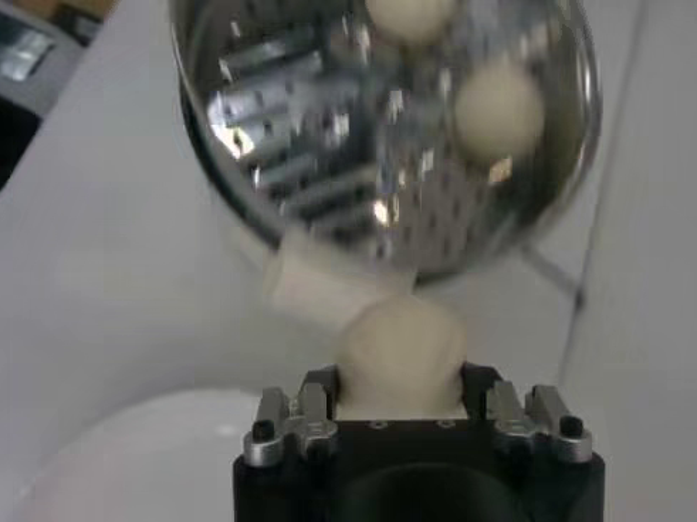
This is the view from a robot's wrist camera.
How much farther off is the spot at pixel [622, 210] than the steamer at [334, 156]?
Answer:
Approx. 186 mm.
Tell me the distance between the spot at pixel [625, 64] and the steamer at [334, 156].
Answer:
Approx. 526 mm.
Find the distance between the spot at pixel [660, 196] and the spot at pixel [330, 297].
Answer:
Approx. 419 mm.
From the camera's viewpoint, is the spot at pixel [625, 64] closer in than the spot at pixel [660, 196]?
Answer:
No.
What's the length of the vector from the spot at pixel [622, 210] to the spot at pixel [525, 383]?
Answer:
Approx. 238 mm.
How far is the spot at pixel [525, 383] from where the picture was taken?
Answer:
Approx. 507 mm.
